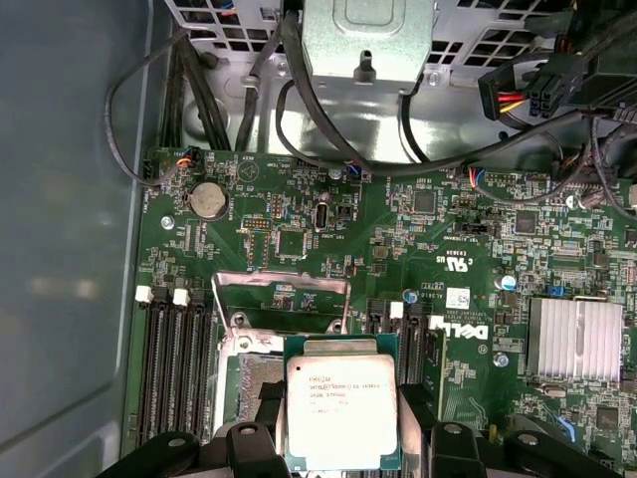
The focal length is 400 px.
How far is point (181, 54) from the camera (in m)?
0.23
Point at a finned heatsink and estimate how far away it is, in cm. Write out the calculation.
Location: (575, 334)
Opposite edges: (572, 378), (577, 301)
Span in the image = √((577 - 572)² + (378 - 301)²) = 77 px
Real span ≈ 4.1 cm
Distance = focal length · real span / span in the image = 400 · 4.1 / 77 = 21.3 cm
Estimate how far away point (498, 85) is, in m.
0.19
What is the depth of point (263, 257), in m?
0.23
